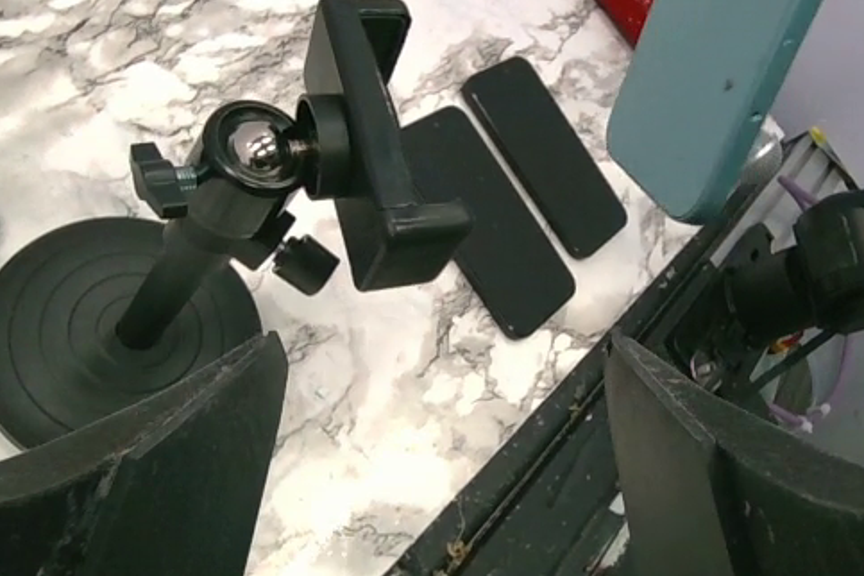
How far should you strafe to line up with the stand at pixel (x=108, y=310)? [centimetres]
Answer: left by 14.4 centimetres
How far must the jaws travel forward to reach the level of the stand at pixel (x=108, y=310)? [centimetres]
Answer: 8.8 centimetres
